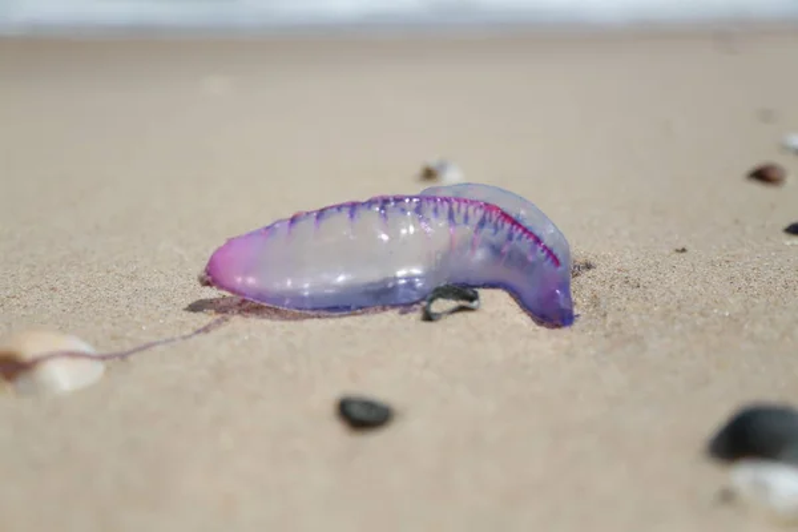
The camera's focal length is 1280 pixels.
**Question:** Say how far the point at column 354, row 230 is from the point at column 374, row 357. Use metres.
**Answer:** Approximately 0.058 m

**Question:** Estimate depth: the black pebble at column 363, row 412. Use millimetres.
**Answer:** Approximately 401 mm

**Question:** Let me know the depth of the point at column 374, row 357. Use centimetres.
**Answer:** Approximately 44.3 cm

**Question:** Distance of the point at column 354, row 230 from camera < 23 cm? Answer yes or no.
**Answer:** No

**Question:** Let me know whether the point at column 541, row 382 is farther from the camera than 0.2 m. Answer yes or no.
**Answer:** Yes

